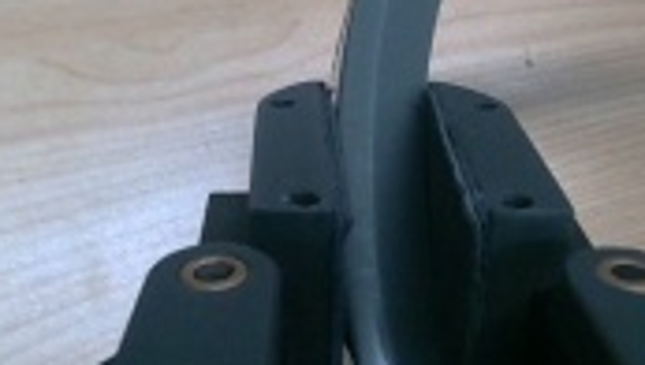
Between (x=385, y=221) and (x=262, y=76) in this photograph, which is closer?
(x=385, y=221)

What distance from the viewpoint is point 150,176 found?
221 millimetres

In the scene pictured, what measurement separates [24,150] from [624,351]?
7.21 inches

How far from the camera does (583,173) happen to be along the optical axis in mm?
256

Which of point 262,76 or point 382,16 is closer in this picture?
point 382,16

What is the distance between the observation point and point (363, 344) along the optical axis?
91 millimetres

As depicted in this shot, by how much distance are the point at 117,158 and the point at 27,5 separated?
5.3 centimetres

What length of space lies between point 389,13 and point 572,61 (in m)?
0.18

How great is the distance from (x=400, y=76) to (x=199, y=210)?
124 millimetres

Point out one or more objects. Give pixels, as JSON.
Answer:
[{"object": "grey ring", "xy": [397, 68]}]

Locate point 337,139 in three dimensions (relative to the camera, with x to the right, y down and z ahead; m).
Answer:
(0.002, -0.005, 0.101)

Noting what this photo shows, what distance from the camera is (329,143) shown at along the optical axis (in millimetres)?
97

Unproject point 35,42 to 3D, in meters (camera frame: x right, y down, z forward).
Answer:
(-0.080, -0.039, 0.226)

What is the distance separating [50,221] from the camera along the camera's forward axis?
210 millimetres

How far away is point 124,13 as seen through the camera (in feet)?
0.78

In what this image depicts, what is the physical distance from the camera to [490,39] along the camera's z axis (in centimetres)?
26.5

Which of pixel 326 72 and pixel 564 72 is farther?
pixel 564 72

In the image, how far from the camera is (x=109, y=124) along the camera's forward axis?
22.4cm
